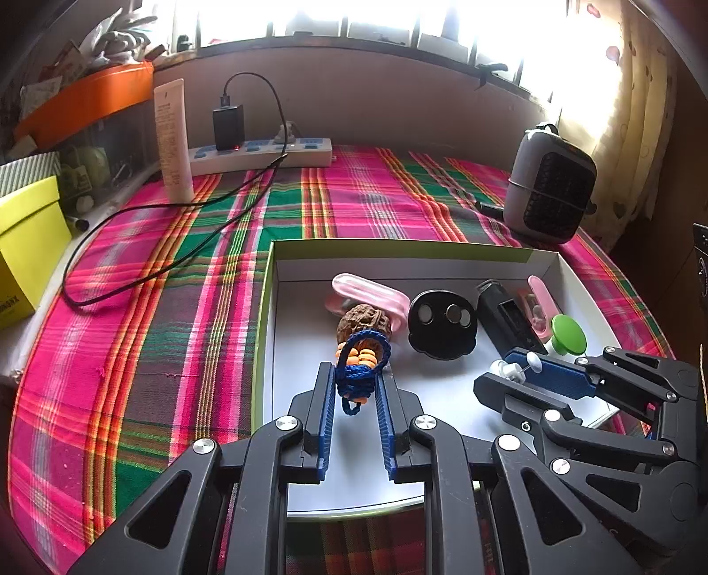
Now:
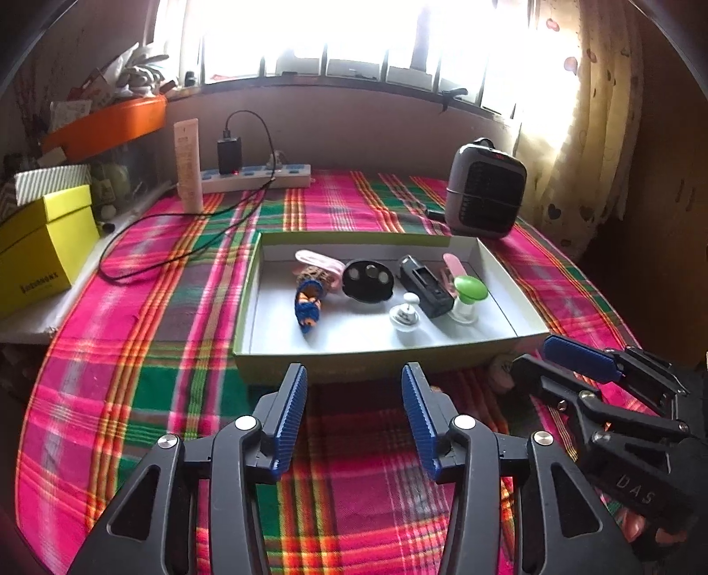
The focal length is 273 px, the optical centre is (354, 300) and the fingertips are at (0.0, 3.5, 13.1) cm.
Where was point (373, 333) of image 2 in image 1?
[454, 410]
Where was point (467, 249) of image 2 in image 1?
[542, 265]
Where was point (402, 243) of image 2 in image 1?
[472, 257]
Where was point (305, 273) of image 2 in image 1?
[354, 319]
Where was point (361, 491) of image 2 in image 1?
out of view
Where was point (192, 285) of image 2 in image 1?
[173, 323]
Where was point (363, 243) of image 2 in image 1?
[421, 257]
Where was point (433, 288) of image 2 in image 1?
[525, 335]
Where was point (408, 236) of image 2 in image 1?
[477, 248]
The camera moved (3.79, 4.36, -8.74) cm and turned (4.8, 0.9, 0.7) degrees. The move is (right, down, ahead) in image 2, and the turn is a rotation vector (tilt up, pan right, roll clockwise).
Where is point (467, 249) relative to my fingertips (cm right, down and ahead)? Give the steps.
Same point in image 1: (542, 265)
Lens distortion: too large to triangulate
Depth by eye ≈ 29.7 cm
Right of the camera ≈ 13.2 cm
Down from the camera ≈ -6.0 cm
Offset = (right, down, depth) − fingertips = (13.2, -6.0, 29.7) − (0.0, 3.5, 13.1) = (13.2, -9.5, 16.6) cm
Between the fingers? no
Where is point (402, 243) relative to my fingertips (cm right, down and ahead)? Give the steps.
Same point in image 1: (472, 257)
Lens distortion: too large to triangulate
Depth by eye ≈ 28.1 cm
Right of the camera ≈ 5.2 cm
Down from the camera ≈ -6.1 cm
Offset = (right, down, depth) − fingertips = (5.2, -6.1, 28.1) − (0.0, 3.5, 13.1) = (5.2, -9.6, 15.0) cm
Between the fingers? no
